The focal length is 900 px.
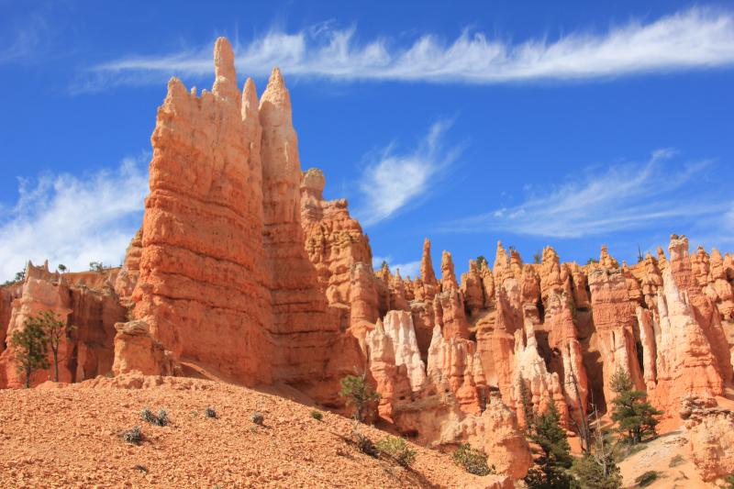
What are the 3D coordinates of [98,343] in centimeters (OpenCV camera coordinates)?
(-1381, 510, 4622)

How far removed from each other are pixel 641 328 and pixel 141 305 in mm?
42604

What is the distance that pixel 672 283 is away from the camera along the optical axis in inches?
2440

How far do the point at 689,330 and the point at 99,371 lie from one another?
3682 cm

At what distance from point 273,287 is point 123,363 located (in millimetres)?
15803

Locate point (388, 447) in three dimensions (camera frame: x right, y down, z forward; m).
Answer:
(0.71, 6.72, 29.78)

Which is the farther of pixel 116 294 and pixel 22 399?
pixel 116 294

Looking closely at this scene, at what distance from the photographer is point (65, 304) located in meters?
46.0

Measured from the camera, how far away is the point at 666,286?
61875mm

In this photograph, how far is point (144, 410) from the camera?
1003 inches

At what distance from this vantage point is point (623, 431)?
57.8 m

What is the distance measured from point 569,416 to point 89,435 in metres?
46.7

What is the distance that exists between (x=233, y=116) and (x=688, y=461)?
89.6 ft

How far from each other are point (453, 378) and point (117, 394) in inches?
1426

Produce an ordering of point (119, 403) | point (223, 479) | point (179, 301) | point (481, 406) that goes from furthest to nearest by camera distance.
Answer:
point (481, 406)
point (179, 301)
point (119, 403)
point (223, 479)

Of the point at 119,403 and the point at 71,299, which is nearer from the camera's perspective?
the point at 119,403

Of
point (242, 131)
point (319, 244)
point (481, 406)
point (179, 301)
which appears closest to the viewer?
point (179, 301)

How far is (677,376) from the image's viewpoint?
5725cm

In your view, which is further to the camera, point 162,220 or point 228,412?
point 162,220

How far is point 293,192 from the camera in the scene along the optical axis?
161 ft

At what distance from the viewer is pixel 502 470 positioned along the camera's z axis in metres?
33.9

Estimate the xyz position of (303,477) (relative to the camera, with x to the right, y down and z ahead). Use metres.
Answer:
(-1.70, 6.23, 24.02)

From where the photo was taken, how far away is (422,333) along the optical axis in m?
77.4
